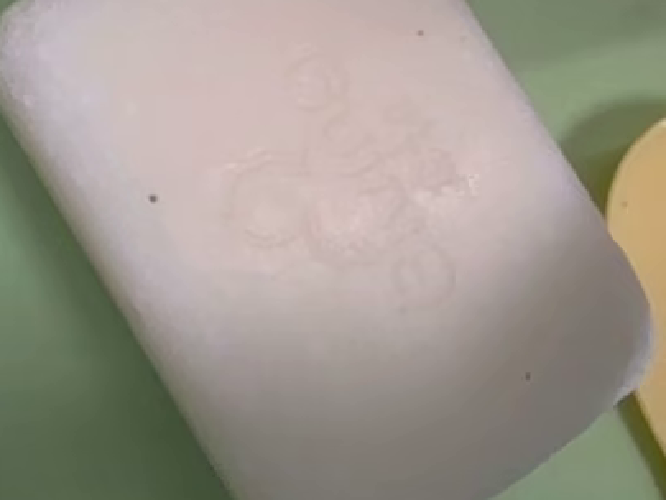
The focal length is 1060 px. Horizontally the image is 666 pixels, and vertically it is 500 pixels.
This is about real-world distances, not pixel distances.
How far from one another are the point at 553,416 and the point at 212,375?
43 mm

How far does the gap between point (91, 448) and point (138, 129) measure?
0.157 ft

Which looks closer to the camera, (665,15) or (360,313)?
(360,313)

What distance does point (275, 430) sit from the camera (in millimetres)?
129

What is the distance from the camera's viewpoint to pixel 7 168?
0.496 ft

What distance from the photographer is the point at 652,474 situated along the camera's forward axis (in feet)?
0.545

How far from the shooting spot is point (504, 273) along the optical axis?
0.137 metres

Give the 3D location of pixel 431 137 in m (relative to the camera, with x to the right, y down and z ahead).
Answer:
(0.012, -0.014, 0.137)

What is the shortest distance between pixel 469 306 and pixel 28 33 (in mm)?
65

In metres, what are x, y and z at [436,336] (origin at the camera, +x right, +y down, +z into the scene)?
(0.013, 0.011, 0.134)

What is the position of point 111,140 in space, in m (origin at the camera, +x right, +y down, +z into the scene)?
(-0.028, -0.014, 0.129)

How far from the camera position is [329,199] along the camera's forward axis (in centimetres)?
13.3

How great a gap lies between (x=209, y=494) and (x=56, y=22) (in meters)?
0.069

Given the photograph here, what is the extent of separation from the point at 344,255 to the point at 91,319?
0.136 ft

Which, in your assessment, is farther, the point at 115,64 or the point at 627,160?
the point at 627,160

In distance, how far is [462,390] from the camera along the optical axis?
0.134m

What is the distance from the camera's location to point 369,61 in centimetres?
13.7

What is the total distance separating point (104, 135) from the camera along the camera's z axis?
12.9cm

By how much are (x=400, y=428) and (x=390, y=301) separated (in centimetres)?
1.6

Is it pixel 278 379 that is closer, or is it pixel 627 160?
pixel 278 379

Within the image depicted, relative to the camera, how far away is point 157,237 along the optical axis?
0.128m
